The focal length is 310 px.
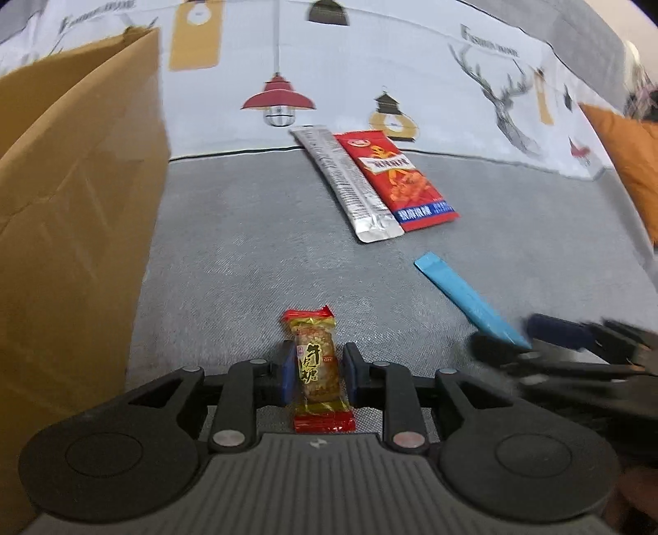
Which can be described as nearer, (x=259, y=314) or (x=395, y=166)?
(x=259, y=314)

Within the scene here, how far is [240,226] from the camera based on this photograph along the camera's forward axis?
215mm

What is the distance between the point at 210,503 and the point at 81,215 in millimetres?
117

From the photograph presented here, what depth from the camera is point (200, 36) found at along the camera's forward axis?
25.7cm

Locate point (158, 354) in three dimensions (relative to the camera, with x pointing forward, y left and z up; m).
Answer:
(0.152, 0.093, -0.044)

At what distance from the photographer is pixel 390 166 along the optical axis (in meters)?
0.27

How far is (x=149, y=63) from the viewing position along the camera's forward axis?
0.468ft

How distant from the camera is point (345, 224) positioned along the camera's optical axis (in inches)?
9.07

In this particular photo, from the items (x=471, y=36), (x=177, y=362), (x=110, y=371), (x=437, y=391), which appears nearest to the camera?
(x=437, y=391)

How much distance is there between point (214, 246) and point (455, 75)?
420mm

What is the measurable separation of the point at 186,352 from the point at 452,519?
15.5cm

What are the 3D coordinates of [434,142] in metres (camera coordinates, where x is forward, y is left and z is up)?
(0.329, -0.135, 0.162)

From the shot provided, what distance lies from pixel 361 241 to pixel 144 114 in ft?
0.58

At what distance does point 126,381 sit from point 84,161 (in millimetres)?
116

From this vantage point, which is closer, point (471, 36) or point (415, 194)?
point (415, 194)

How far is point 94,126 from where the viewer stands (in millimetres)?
95

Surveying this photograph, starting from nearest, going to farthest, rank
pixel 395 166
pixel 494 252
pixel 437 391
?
pixel 437 391 < pixel 494 252 < pixel 395 166

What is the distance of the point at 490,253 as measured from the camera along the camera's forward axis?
238 mm

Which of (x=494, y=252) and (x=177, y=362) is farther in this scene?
(x=494, y=252)

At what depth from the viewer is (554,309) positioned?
8.36 inches

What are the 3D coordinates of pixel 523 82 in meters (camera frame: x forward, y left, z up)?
(0.383, -0.364, 0.353)

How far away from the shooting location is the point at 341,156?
26.8cm

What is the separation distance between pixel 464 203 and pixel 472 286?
10.5 cm
